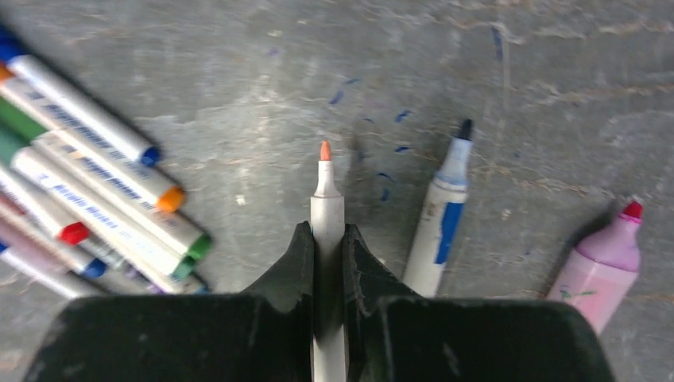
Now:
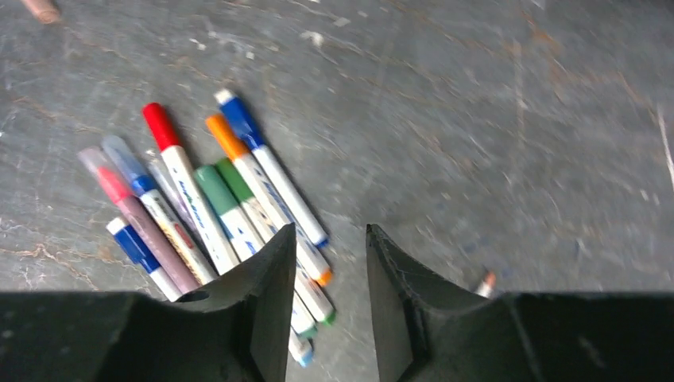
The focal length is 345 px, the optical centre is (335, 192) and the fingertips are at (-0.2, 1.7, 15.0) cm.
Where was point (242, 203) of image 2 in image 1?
[32, 142]
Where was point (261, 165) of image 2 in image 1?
[31, 83]
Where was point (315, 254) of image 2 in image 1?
[146, 174]
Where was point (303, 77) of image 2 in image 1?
out of view
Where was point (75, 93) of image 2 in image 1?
out of view
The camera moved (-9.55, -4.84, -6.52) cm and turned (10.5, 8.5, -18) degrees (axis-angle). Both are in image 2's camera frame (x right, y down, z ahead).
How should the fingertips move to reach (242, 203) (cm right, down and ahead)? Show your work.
In image 1: (32, 142)
Lens distortion: small
Without the rotation = (32, 142) rotated by (-10.5, -8.5, 18) degrees = (-32, 92)
Shift in x = -32 - 242 = -274 px
Pixels from centre = -32 - 335 = -367 px
Depth = (focal length × move right - pixels from centre × move ahead) / shift = (345 × (-9.55) - (-367) × (-6.52)) / (-274) = (-3294.75 - 2392.84) / (-274) = -5687.59 / (-274) = 20.8 cm
Right of the camera = (x - centre x) × depth / focal length = (242 - 335) × 20.8 / 345 = -5.6 cm
Down from the camera = (y - centre y) × depth / focal length = (203 - 192) × 20.8 / 345 = 0.7 cm
Offset = (right, down, depth) - fingertips = (-5.6, 0.7, 20.8) - (-0.2, 1.7, 15.0) = (-5.4, -1.0, 5.8) cm
If I closed now, would that point be between the fingertips? no
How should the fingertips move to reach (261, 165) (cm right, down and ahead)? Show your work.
In image 1: (31, 83)
Lens distortion: small
Without the rotation = (31, 83) rotated by (-10.5, -8.5, 18) degrees = (-1, 36)
Shift in x = -1 - 261 = -262 px
Pixels from centre = -1 - 335 = -336 px
Depth = (focal length × move right - pixels from centre × move ahead) / shift = (345 × (-9.55) - (-336) × (-6.52)) / (-262) = (-3294.75 - 2190.72) / (-262) = -5485.47 / (-262) = 20.9 cm
Right of the camera = (x - centre x) × depth / focal length = (261 - 335) × 20.9 / 345 = -4.5 cm
Down from the camera = (y - centre y) × depth / focal length = (165 - 192) × 20.9 / 345 = -1.6 cm
Offset = (right, down, depth) - fingertips = (-4.5, -1.6, 20.9) - (-0.2, 1.7, 15.0) = (-4.3, -3.3, 5.9) cm
If I closed now, would that point be between the fingertips? no
